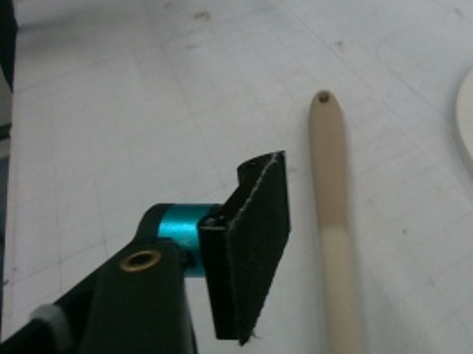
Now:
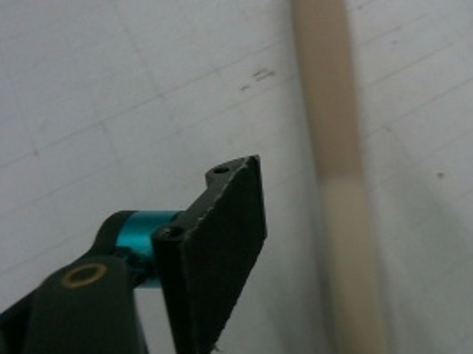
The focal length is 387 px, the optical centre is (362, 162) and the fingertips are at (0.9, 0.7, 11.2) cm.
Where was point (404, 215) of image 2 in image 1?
[378, 257]
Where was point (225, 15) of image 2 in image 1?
[268, 135]
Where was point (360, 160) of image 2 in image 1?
[349, 222]
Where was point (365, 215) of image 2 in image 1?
[351, 256]
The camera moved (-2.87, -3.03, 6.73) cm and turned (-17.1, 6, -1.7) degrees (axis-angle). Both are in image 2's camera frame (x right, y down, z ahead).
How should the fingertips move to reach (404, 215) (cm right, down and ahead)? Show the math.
Match in image 1: (378, 257)
Lens distortion: small
Corrected for the turn = (378, 257) rotated by (17.1, -6, 1.7) degrees = (336, 139)
Shift in y = 139 - 215 = -76 px
Pixels from centre = 139 - 162 = -23 px
Depth = (focal length · move down - pixels from centre · move ahead) / shift = (387 · (-3.03) - (-23) · 6.73) / (-76) = (-1172.61 - (-154.79)) / (-76) = -1017.82 / (-76) = 13.4 cm
Right of the camera = (x - centre x) · depth / focal length = (404 - 362) · 13.4 / 387 = 1.5 cm
Down from the camera = (y - centre y) · depth / focal length = (215 - 162) · 13.4 / 387 = 1.8 cm
Offset = (right, down, depth) - fingertips = (1.5, 1.8, 13.4) - (0.9, 0.7, 11.2) = (0.6, 1.1, 2.2) cm
Would closing now pinch that exact spot? no
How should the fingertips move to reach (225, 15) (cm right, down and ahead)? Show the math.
Match in image 1: (268, 135)
Lens distortion: small
Corrected for the turn = (268, 135) rotated by (17.1, -6, 1.7) degrees = (218, 6)
Shift in y = 6 - 15 = -9 px, too small to triangulate
Depth by eye ≈ 17.0 cm
Right of the camera = (x - centre x) · depth / focal length = (225 - 362) · 17.0 / 387 = -6.0 cm
Down from the camera = (y - centre y) · depth / focal length = (15 - 162) · 17.0 / 387 = -6.5 cm
Offset = (right, down, depth) - fingertips = (-6.0, -6.5, 17.0) - (0.9, 0.7, 11.2) = (-6.9, -7.2, 5.8) cm
Would closing now pinch that exact spot? no
